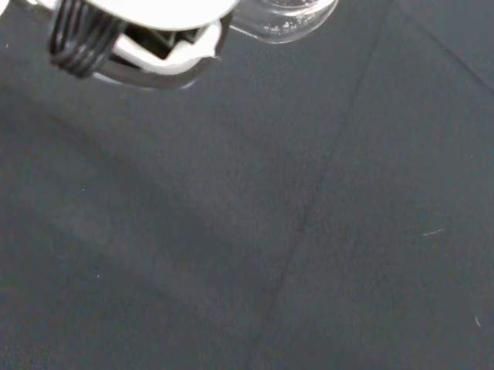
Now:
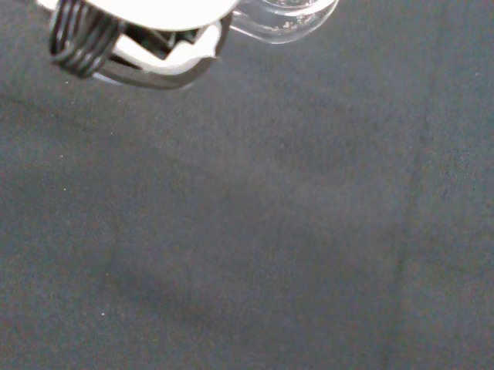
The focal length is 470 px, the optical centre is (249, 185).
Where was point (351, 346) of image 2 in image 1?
[244, 320]
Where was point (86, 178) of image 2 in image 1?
[98, 184]
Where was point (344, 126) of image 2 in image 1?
[268, 180]
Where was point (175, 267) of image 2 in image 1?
[147, 253]
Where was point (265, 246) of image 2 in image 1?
[204, 250]
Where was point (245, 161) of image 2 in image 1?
[202, 192]
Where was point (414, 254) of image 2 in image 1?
[292, 271]
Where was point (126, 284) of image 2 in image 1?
[115, 259]
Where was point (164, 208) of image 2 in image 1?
[145, 214]
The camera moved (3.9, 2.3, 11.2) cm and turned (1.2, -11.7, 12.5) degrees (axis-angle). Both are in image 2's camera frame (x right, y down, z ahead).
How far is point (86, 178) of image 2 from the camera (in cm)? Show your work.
Match in image 1: (98, 184)
Lens distortion: small
With the camera's turn undone = (98, 184) rotated by (-1.2, 11.7, -12.5) degrees = (202, 215)
Disparity in x = 202 - 86 = 116 px
Pixels from centre = 202 - 249 = -47 px
Depth = (focal length * move right - pixels from centre * move ahead) / disparity = (470 * 3.9 - (-47) * 11.2) / 116 = (1833 - (-526.4)) / 116 = 2359.4 / 116 = 20.3 cm
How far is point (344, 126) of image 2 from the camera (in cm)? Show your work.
Match in image 1: (268, 180)
Lens distortion: small
With the camera's turn undone = (268, 180) rotated by (-1.2, 11.7, -12.5) degrees = (365, 175)
Disparity in y = 175 - 126 = 49 px
Pixels from centre = 175 - 185 = -10 px
Depth = (focal length * move down - pixels from centre * move ahead) / disparity = (470 * 2.3 - (-10) * 11.2) / 49 = (1081 - (-112)) / 49 = 1193 / 49 = 24.3 cm
